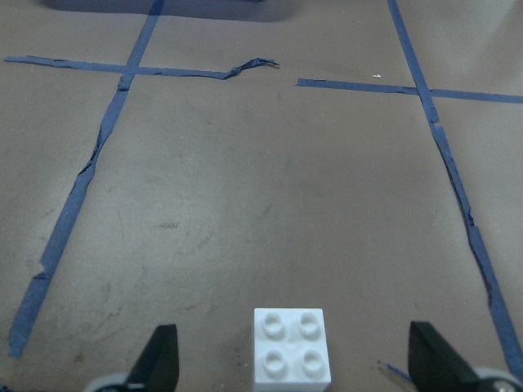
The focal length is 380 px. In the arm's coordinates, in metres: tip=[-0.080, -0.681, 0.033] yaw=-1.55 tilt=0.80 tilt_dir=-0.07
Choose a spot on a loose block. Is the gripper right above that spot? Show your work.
Loose block: pixel (292, 345)
Where the gripper would land: (289, 338)
Offset right in the image ≈ 0.002 m
Offset up in the image ≈ -0.003 m
Image right, in the arm's axes = (cos(yaw), sin(yaw)) = (cos(-1.55), sin(-1.55)) = (0.021, -1.000)
Image up, in the arm's axes = (-sin(yaw), cos(yaw)) = (1.000, 0.021)
Move = offset right × image right + offset up × image up = 0.002 × (0.021, -1.000) + (-0.003) × (1.000, 0.021) = (-0.003, -0.002) m
Target = tip + move = (-0.080, -0.681) + (-0.003, -0.002) = (-0.083, -0.683) m
Distance to move = √((-0.003)² + (-0.002)²) = 0.004 m
Lined up (within 0.02 m)? 0.004 < 0.02, so yes
